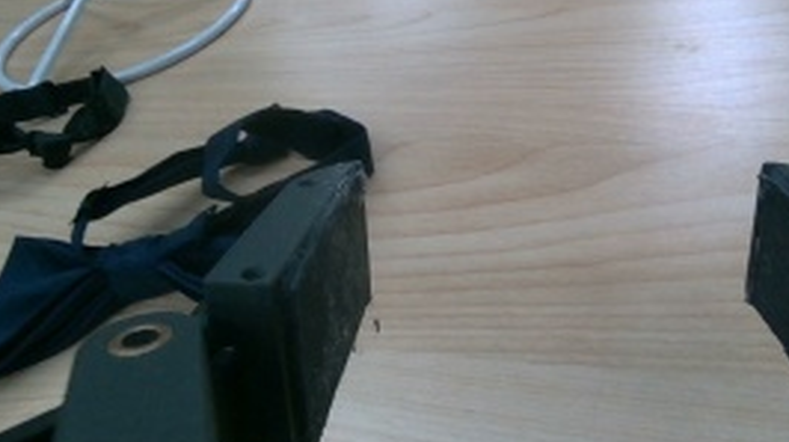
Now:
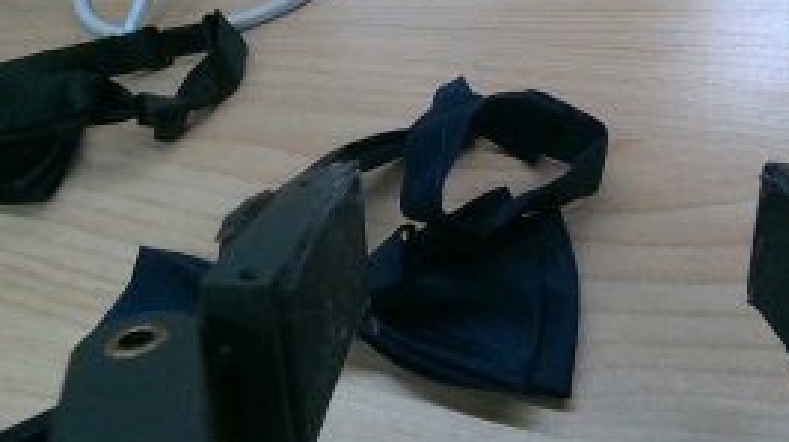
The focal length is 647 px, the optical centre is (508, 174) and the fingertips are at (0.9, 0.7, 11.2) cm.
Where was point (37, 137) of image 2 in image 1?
out of view
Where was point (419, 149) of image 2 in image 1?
[208, 159]
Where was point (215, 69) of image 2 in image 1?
[95, 111]
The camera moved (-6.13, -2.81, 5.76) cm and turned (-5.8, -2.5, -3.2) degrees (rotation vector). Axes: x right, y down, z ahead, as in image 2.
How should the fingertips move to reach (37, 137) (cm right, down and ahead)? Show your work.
Same point in image 1: out of view, so can't triangulate
Depth by eye ≈ 19.6 cm
Right of the camera = (x − centre x) × depth / focal length = (37 − 508) × 19.6 / 647 = -14.3 cm
Down from the camera = (y − centre y) × depth / focal length = (137 − 174) × 19.6 / 647 = -1.1 cm
Offset = (right, down, depth) − fingertips = (-14.3, -1.1, 19.6) − (0.9, 0.7, 11.2) = (-15.2, -1.8, 8.4) cm
Would the fingertips close on that exact spot? no
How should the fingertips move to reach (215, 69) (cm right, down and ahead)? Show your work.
Same point in image 1: (95, 111)
Lens distortion: small
With the camera's turn undone = (95, 111) rotated by (5.8, 2.5, 3.2) degrees = (133, 24)
Disparity in x = 133 − 215 = -82 px
Pixels from centre = 133 − 508 = -375 px
Depth = (focal length × move right − pixels from centre × move ahead) / disparity = (647 × (-6.13) − (-375) × 5.76) / (-82) = (-3966.11 − (-2160)) / (-82) = -1806.11 / (-82) = 22.0 cm
Right of the camera = (x − centre x) × depth / focal length = (215 − 508) × 22.0 / 647 = -10.0 cm
Down from the camera = (y − centre y) × depth / focal length = (69 − 174) × 22.0 / 647 = -3.6 cm
Offset = (right, down, depth) − fingertips = (-10.0, -3.6, 22.0) − (0.9, 0.7, 11.2) = (-10.9, -4.3, 10.8) cm
Would the fingertips close on that exact spot? no
